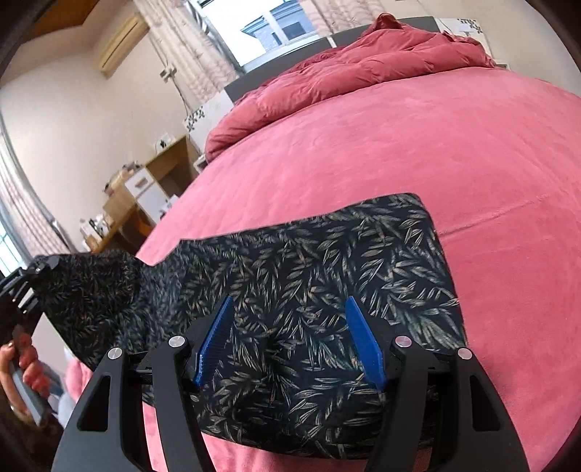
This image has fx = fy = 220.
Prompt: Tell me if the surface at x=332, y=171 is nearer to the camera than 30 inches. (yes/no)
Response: Yes.

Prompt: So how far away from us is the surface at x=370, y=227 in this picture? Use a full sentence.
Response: The distance between the lens and the surface at x=370, y=227 is 6.2 inches.

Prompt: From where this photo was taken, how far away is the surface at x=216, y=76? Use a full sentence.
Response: As far as I can tell, the surface at x=216, y=76 is 55.4 inches from the camera.

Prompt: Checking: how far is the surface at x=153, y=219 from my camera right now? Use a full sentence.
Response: Looking through the camera, the surface at x=153, y=219 is about 53.9 inches away.

